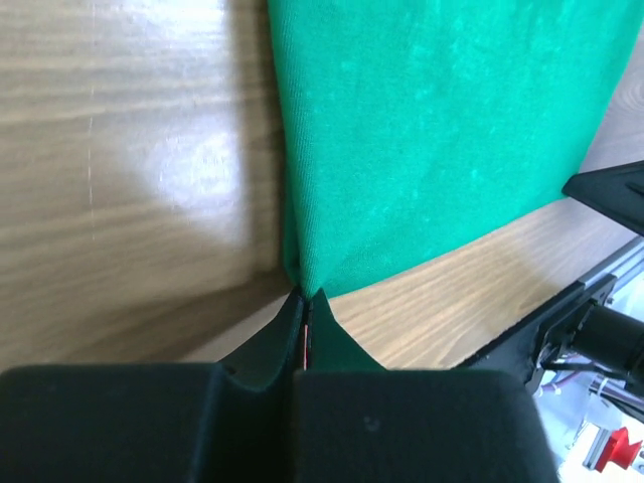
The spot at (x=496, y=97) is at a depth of 189 mm.
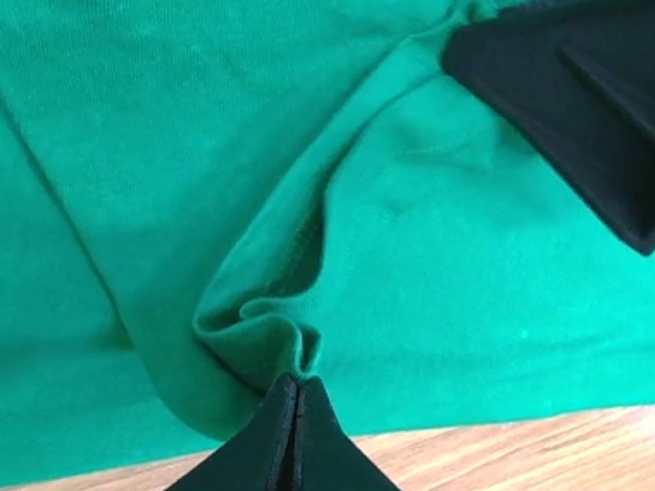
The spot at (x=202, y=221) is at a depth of 177 mm.
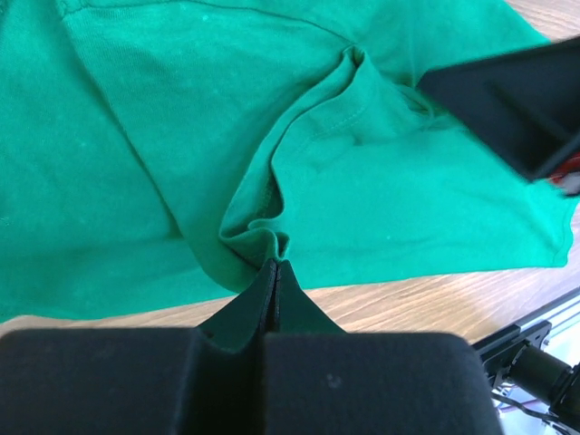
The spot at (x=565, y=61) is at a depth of 155 mm.
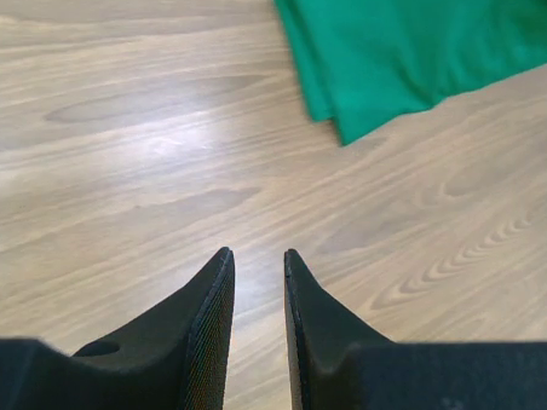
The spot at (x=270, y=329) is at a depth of 362 mm.
